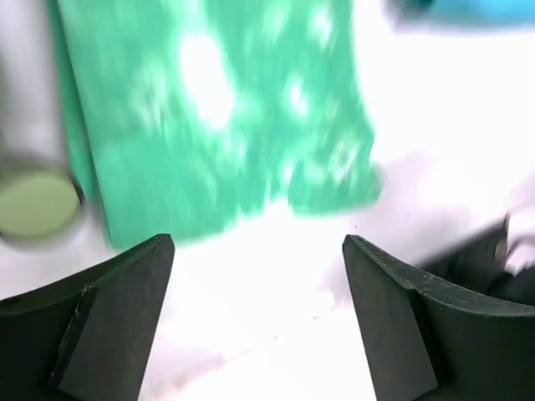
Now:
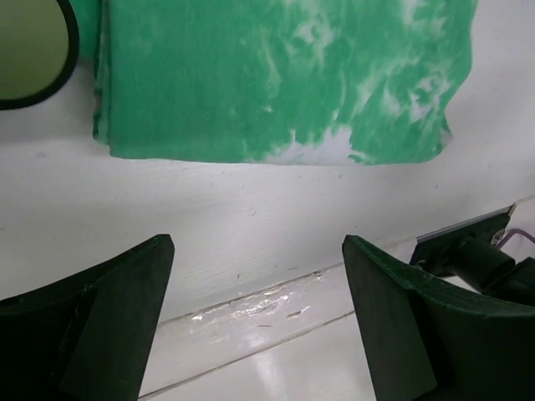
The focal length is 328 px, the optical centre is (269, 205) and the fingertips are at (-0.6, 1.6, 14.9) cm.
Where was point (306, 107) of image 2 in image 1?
[242, 189]
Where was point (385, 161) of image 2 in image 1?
[330, 208]
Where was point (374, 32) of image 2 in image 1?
[279, 126]
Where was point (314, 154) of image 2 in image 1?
[262, 216]
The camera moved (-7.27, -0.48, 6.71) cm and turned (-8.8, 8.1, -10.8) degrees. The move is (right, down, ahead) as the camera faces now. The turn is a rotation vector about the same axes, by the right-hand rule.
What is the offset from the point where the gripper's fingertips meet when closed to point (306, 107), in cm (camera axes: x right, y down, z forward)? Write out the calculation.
In image 1: (242, 189)
Lens distortion: small
With the camera's turn undone = (242, 189) rotated by (8.8, -8.1, 10.8) degrees = (202, 127)
Parallax in x = 202 - 306 = -104 px
Pixels from centre = 202 - 269 = -67 px
Depth = (focal length * move right - pixels from centre * move ahead) / parallax = (328 * (-7.27) - (-67) * 6.71) / (-104) = (-2384.56 - (-449.57)) / (-104) = -1934.99 / (-104) = 18.6 cm
Right of the camera = (x - centre x) * depth / focal length = (306 - 269) * 18.6 / 328 = 2.1 cm
Down from the camera = (y - centre y) * depth / focal length = (107 - 205) * 18.6 / 328 = -5.6 cm
Offset = (right, down, depth) - fingertips = (2.1, -5.6, 18.6) - (-0.6, 1.6, 14.9) = (2.7, -7.2, 3.7) cm
Would closing now pinch that exact spot? no
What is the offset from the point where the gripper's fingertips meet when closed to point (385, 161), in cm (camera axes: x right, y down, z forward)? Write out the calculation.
In image 1: (330, 208)
Lens distortion: small
With the camera's turn undone = (330, 208) rotated by (8.8, -8.1, 10.8) degrees = (287, 165)
Parallax in x = 287 - 385 = -98 px
Pixels from centre = 287 - 269 = 18 px
Depth = (focal length * move right - pixels from centre * move ahead) / parallax = (328 * (-7.27) - 18 * 6.71) / (-98) = (-2384.56 - 120.78) / (-98) = -2505.34 / (-98) = 25.6 cm
Right of the camera = (x - centre x) * depth / focal length = (385 - 269) * 25.6 / 328 = 9.1 cm
Down from the camera = (y - centre y) * depth / focal length = (161 - 205) * 25.6 / 328 = -3.4 cm
Offset = (right, down, depth) - fingertips = (9.1, -3.4, 25.6) - (-0.6, 1.6, 14.9) = (9.7, -5.0, 10.7) cm
Would closing now pinch that exact spot? no
